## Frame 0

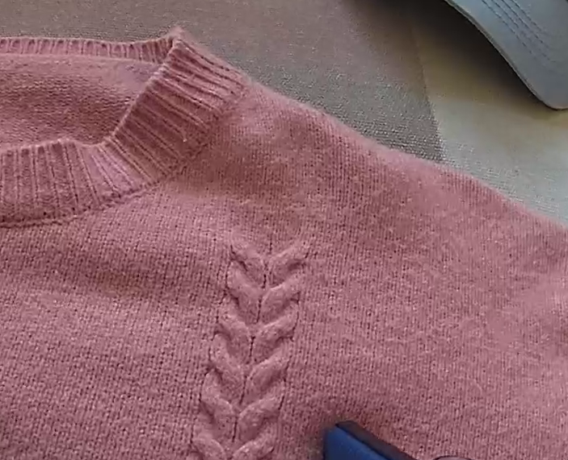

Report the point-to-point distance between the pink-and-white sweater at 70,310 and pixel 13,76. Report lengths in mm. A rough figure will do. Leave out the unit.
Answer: 91
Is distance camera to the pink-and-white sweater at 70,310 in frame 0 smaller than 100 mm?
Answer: Nope.
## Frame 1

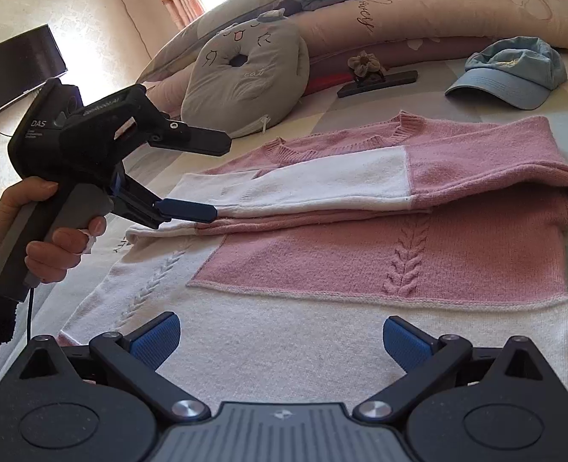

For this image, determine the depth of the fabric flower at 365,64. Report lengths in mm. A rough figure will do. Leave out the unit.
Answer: 543
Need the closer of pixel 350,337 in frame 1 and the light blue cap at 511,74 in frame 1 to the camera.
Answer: pixel 350,337 in frame 1
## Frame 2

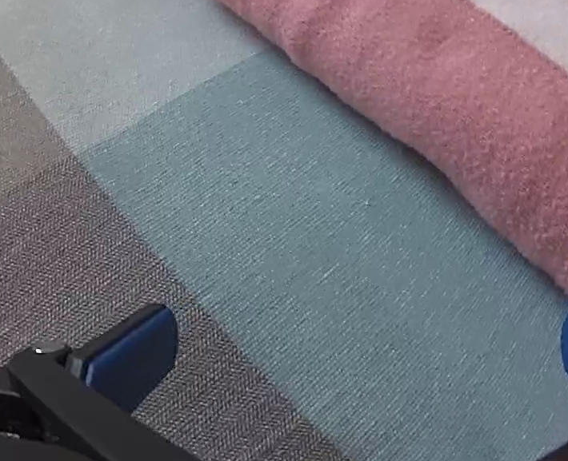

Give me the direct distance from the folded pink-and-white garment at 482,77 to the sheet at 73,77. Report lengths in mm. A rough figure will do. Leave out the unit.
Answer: 161
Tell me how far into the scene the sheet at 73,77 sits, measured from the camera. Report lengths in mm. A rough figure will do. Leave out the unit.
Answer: 227
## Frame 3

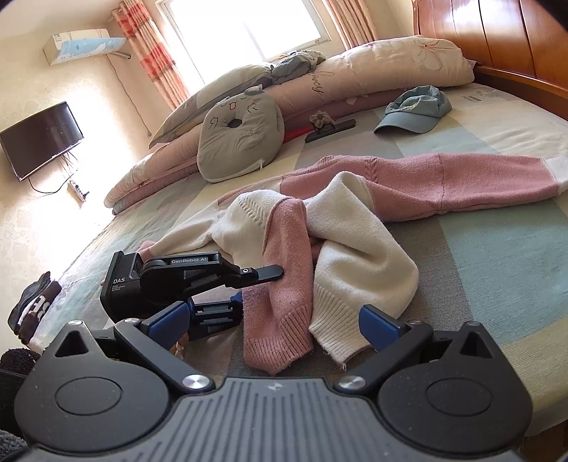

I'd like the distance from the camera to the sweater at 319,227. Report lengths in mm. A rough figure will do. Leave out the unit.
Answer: 285
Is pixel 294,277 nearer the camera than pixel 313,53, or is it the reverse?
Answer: pixel 294,277
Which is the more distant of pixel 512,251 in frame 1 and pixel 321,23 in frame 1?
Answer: pixel 321,23 in frame 1
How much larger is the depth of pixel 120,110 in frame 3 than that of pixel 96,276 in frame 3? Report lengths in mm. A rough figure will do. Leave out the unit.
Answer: 1490
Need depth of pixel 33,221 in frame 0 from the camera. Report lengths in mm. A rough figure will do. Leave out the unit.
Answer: 160
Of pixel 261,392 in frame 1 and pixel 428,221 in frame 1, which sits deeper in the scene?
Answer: pixel 428,221 in frame 1
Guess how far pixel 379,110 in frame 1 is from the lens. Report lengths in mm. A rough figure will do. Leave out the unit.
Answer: 443
